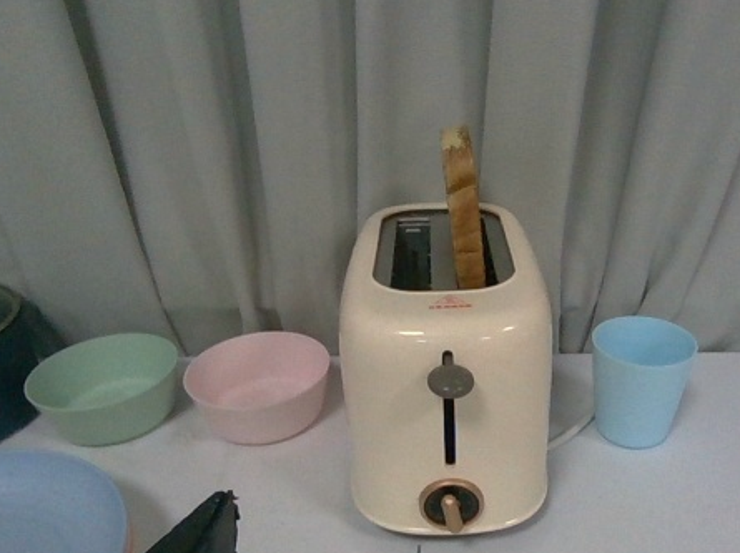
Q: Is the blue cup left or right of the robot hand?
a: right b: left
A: a
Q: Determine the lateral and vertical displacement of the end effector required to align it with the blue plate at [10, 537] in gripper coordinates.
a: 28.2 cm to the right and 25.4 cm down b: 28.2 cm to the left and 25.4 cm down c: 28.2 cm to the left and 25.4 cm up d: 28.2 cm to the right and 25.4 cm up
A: b
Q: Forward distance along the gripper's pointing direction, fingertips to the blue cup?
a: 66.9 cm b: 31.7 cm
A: b
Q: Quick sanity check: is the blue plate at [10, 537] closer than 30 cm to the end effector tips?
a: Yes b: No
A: b
